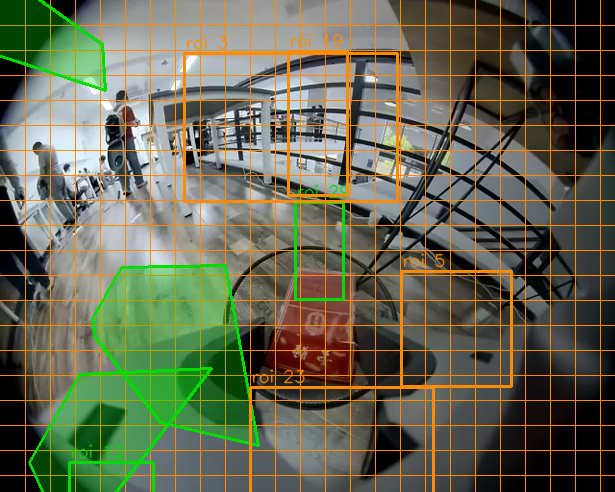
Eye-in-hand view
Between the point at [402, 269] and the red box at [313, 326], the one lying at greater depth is the point at [402, 269].
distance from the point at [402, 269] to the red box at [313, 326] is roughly 650 millimeters
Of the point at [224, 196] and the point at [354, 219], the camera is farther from the point at [224, 196].
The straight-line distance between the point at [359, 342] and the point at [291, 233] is 672 millimeters.
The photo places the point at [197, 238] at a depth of 661 millimeters.
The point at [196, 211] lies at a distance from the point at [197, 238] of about 338 millimeters.
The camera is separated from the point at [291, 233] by 742 millimeters.
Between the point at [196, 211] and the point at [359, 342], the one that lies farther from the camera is the point at [196, 211].
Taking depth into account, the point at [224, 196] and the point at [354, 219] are 999 millimeters apart.
